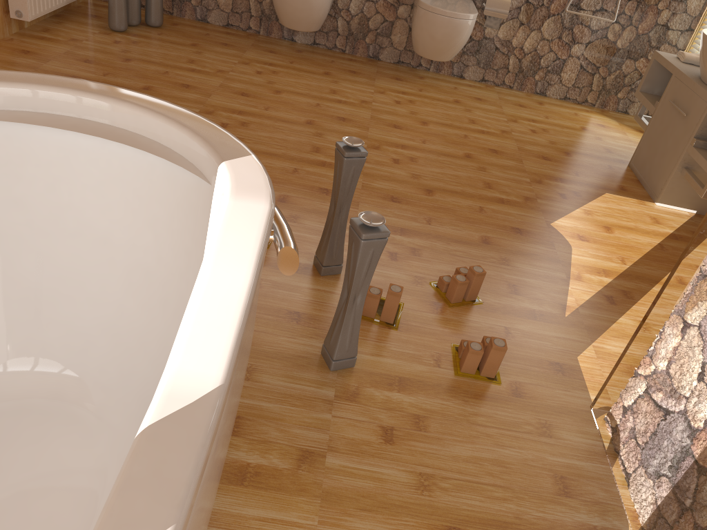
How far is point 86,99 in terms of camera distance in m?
1.24

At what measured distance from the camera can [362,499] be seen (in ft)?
4.58

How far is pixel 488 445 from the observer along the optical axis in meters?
1.60

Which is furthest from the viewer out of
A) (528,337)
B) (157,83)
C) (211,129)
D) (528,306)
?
(157,83)

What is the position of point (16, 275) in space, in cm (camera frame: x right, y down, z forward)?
(-75, 2, 137)

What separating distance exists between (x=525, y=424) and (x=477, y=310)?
484mm

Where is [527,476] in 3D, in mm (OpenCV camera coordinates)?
(437, 532, 1540)

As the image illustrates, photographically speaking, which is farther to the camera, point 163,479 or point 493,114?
point 493,114

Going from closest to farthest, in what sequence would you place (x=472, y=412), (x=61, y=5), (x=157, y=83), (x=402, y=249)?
1. (x=472, y=412)
2. (x=402, y=249)
3. (x=157, y=83)
4. (x=61, y=5)

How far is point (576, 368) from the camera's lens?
1.92 meters

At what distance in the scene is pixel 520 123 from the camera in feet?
12.3

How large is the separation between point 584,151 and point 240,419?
2.81 metres

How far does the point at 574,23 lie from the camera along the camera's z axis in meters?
4.01

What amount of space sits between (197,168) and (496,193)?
6.36 feet

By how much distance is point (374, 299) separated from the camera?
1.89m

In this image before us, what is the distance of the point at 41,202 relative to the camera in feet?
4.37

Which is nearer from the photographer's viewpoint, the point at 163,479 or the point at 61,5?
the point at 163,479

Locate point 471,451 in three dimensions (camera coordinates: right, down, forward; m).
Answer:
(0.30, 0.48, 1.57)

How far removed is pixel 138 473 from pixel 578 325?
176 centimetres

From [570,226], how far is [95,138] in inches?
82.3

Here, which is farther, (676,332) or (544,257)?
(544,257)

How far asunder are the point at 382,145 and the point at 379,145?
0.06ft

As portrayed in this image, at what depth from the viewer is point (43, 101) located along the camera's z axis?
1.24 m
